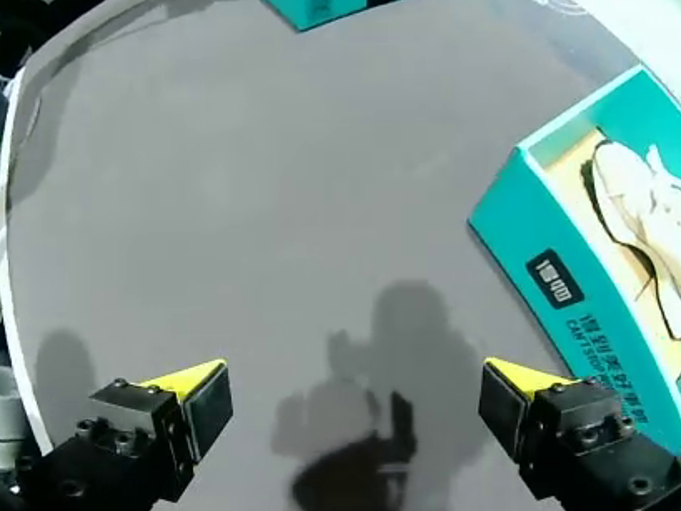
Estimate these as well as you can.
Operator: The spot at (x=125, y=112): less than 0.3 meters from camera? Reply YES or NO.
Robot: NO
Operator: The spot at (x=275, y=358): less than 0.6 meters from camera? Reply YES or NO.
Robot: YES
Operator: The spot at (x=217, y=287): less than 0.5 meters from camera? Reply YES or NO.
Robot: YES
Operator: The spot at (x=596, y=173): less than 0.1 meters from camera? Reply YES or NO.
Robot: NO
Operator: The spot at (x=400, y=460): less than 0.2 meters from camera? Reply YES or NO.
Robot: NO
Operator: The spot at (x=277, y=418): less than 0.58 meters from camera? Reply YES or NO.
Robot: YES
